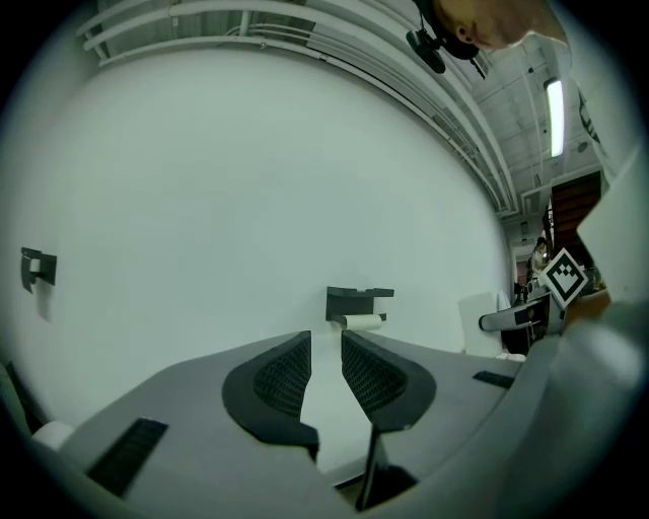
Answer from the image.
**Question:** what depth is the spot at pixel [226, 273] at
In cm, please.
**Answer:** 33.3 centimetres

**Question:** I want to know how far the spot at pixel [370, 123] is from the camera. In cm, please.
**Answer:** 65.6 centimetres

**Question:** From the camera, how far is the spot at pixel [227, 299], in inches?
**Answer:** 12.8 inches

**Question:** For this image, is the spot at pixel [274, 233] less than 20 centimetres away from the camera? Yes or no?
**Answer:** No

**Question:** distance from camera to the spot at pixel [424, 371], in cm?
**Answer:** 5.0 centimetres

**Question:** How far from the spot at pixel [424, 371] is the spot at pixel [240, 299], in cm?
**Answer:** 38.4 centimetres

